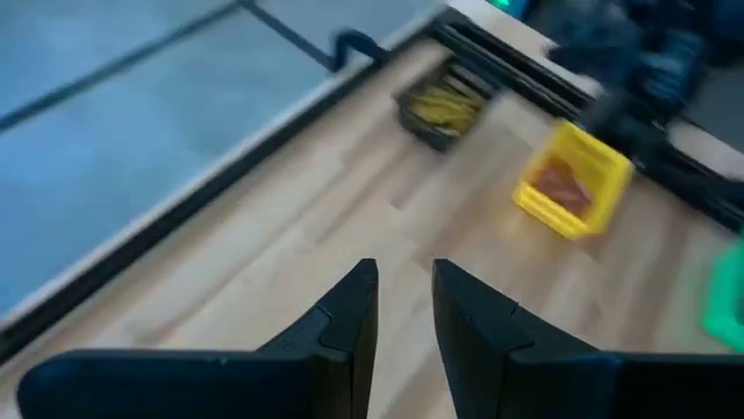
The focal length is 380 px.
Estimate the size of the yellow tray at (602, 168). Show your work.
Physical size ≈ 12.2 cm
Opposite edges: (533, 157), (614, 208)
Size in pixels = √((614 - 533)² + (208 - 157)²) = 96 px
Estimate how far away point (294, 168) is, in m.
0.519
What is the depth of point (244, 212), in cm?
47.8
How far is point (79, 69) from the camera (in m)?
1.626
